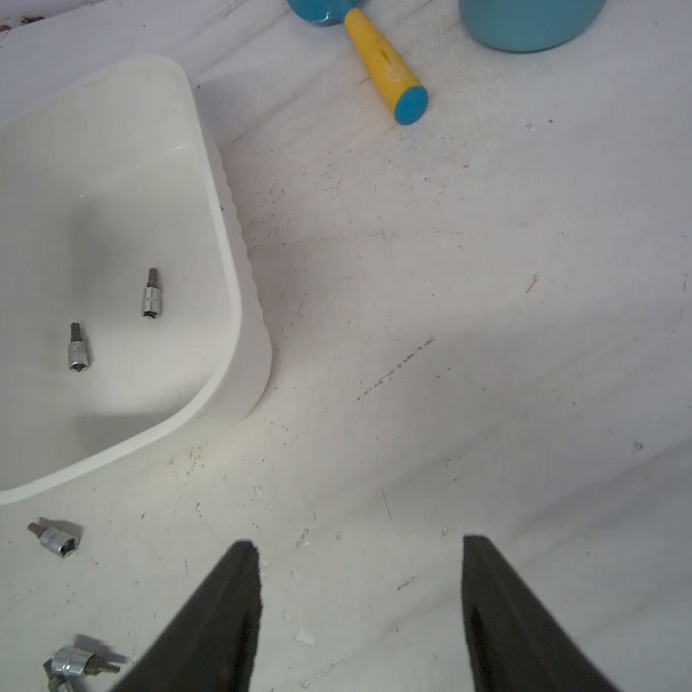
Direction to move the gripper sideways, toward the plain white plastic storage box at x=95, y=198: left.
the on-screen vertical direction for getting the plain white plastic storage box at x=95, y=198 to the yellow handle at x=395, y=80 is up
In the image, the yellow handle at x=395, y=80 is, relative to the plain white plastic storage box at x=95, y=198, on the right.
